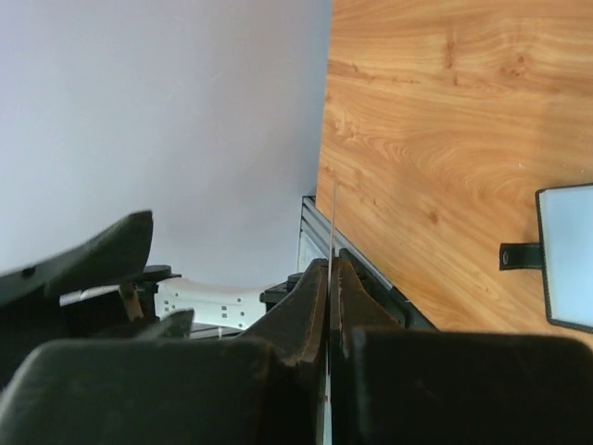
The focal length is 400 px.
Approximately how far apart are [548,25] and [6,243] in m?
0.794

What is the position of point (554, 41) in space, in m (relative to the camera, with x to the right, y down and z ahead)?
(0.190, -0.133, 0.274)

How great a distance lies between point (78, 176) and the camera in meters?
0.674

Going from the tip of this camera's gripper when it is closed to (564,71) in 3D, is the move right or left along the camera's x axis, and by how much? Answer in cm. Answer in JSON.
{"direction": "right", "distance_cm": 18.7}

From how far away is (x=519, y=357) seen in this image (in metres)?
0.031

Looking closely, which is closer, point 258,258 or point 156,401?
point 156,401

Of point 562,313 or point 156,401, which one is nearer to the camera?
point 156,401

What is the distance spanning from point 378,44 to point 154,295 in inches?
18.14

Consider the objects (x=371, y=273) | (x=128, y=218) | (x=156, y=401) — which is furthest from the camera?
(x=371, y=273)

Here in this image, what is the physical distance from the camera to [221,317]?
54.3 cm

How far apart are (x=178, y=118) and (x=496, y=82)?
1.687ft

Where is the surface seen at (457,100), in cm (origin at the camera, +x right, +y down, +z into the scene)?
(15.8, -11.9, 37.6)

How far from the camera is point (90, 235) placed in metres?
0.717

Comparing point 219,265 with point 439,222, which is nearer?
point 439,222

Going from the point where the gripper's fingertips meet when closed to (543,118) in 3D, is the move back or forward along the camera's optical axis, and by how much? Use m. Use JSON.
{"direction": "forward", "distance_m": 0.138}

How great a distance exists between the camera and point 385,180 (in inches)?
20.22

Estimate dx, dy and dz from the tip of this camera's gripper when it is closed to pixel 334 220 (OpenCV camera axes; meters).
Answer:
(0.061, -0.021, 0.530)

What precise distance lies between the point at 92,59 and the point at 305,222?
456 millimetres

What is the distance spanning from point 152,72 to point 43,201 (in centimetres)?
27.4

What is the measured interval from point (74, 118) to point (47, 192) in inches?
5.14

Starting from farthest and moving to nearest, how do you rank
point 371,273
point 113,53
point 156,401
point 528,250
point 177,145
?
1. point 177,145
2. point 113,53
3. point 371,273
4. point 528,250
5. point 156,401

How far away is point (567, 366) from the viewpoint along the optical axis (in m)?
0.030

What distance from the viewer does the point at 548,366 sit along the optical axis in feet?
0.100

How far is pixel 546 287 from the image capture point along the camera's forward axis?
0.284 meters

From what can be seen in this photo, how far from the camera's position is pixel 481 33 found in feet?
1.118

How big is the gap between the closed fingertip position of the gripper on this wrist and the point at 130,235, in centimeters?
13.3

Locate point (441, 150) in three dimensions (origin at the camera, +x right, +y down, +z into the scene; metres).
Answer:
(0.152, -0.075, 0.403)
